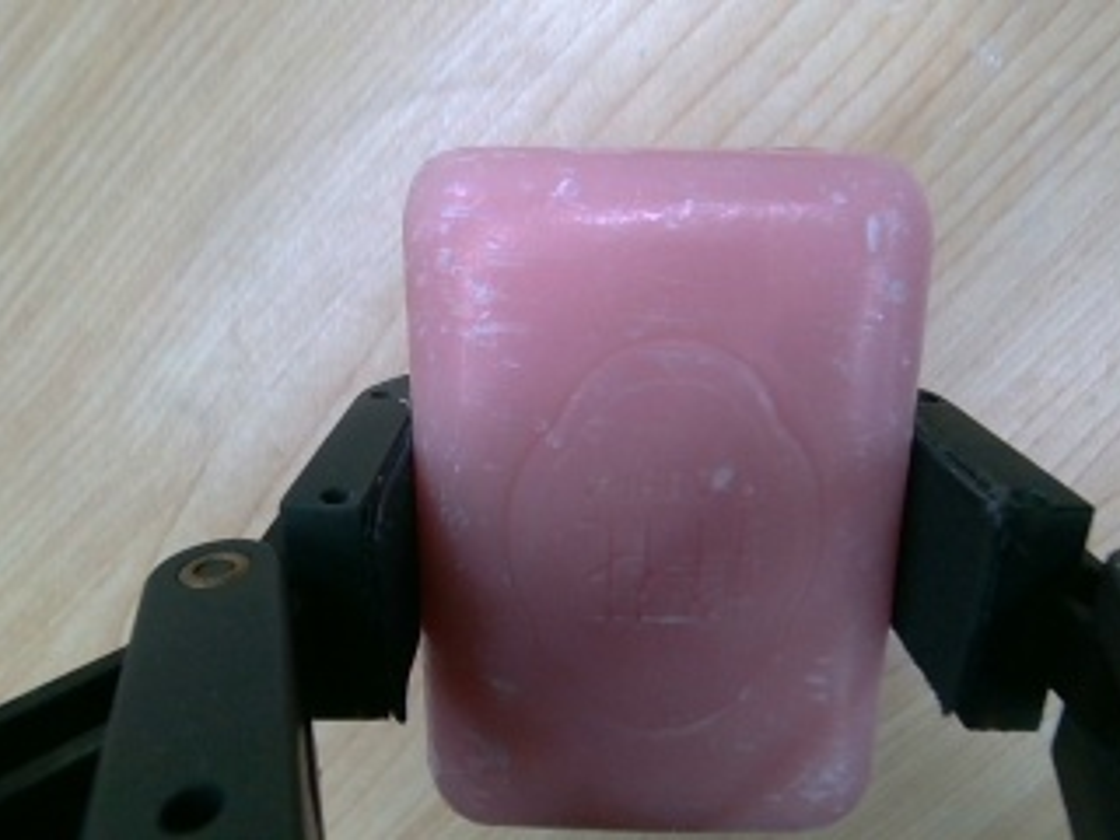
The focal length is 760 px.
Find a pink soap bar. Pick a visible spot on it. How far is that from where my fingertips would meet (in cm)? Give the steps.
Where the fingertips would meet: at (636, 463), depth ≈ 11.2 cm
Pink soap bar: at (666, 295), depth ≈ 7.5 cm
Ahead = object depth − fingertip depth = 7.5 − 11.2 = -3.7 cm
Right of the fingertips ≈ 0.0 cm
Down from the fingertips ≈ -1.9 cm
Straight-line distance = √(ahead² + right² + down²) = √((-3.7)² + 0.0² + (-1.9)²) = 4.2 cm
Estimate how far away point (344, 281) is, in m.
0.146
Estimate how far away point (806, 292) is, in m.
0.075
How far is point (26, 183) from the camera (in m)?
0.144
